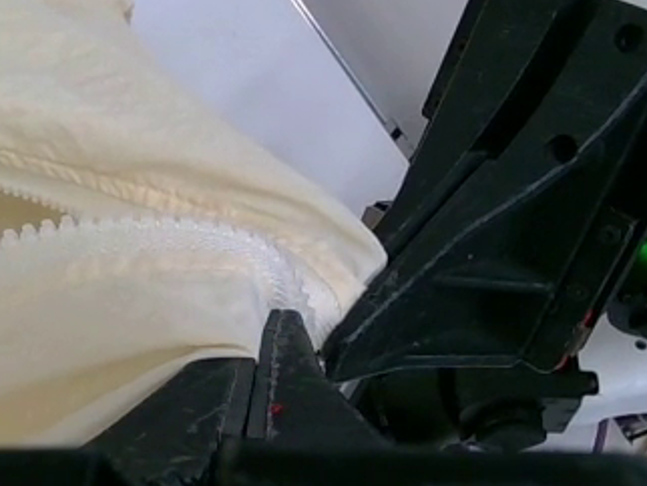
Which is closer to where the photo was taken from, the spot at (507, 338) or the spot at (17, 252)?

the spot at (17, 252)

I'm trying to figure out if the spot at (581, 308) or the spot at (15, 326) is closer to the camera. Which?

the spot at (15, 326)

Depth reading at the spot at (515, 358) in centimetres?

23.1 cm

